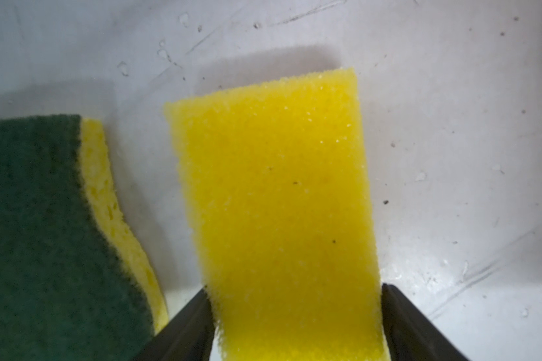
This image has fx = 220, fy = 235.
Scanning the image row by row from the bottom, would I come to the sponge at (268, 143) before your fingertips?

No.

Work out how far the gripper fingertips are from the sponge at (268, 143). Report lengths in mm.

Looks like 63 millimeters.

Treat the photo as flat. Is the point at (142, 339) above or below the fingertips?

In the photo, the point at (142, 339) is below the fingertips.

